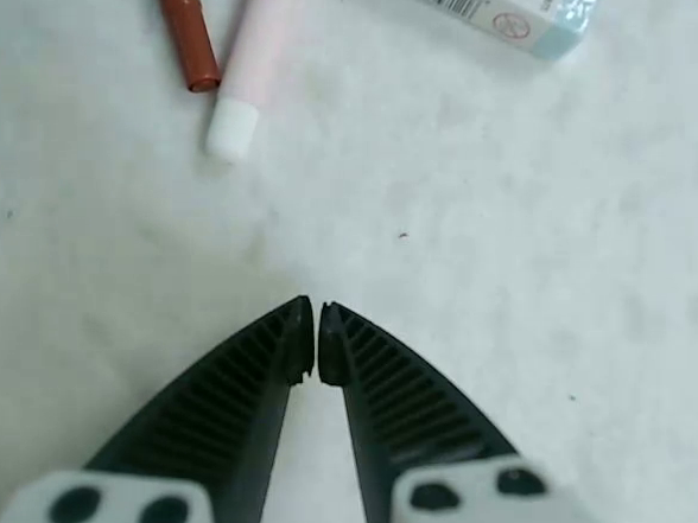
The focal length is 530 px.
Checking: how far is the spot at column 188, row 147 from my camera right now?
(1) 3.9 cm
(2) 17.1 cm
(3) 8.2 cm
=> (2) 17.1 cm
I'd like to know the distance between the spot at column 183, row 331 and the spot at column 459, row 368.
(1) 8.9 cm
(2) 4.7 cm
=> (1) 8.9 cm
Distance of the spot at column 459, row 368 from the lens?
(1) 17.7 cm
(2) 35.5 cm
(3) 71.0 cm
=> (1) 17.7 cm
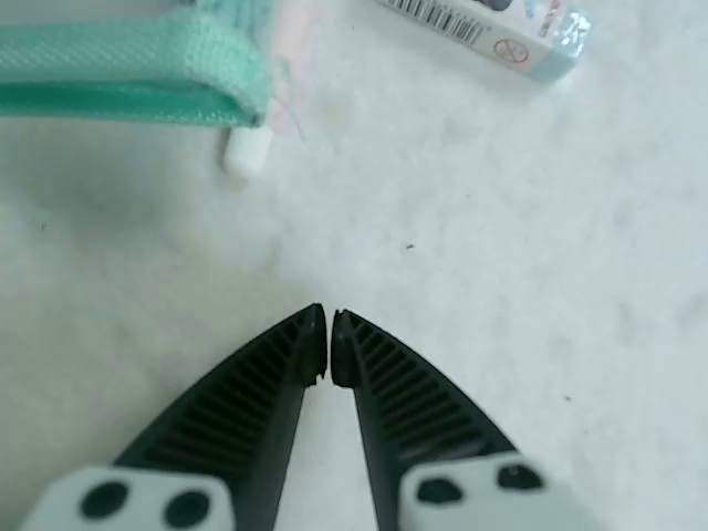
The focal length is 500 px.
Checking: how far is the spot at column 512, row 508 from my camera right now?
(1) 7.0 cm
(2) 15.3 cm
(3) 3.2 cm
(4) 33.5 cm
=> (1) 7.0 cm
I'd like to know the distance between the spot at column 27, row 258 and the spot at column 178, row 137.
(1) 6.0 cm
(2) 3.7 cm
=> (1) 6.0 cm
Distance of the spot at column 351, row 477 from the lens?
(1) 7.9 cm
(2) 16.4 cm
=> (2) 16.4 cm
